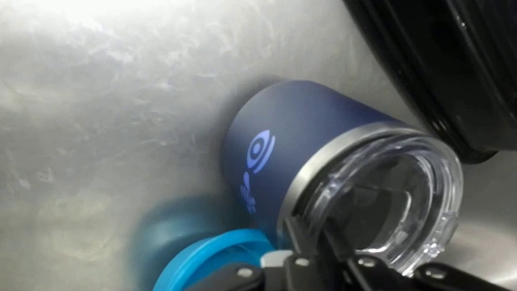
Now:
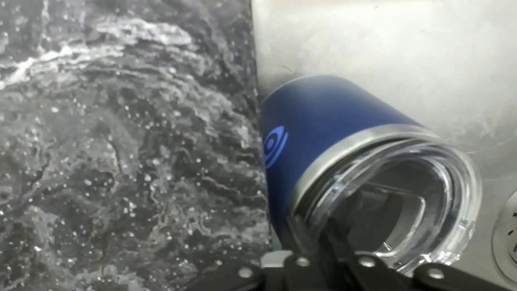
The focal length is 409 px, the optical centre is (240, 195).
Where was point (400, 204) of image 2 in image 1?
moved
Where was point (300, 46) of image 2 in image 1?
out of view
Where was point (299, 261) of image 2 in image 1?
on the gripper
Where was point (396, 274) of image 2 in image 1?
on the gripper
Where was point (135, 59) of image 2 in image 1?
out of view
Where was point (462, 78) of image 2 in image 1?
out of view
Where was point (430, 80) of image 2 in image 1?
out of view
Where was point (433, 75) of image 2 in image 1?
out of view
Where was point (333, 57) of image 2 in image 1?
out of view
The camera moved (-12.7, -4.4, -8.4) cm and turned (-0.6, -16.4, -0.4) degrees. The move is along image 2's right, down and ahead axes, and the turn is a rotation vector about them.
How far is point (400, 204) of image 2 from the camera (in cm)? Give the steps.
Match in image 1: it moved, so can't triangulate
Depth by eye ~ 18.3 cm
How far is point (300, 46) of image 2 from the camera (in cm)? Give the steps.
Match in image 1: out of view, so can't triangulate
Depth by eye ~ 28.3 cm
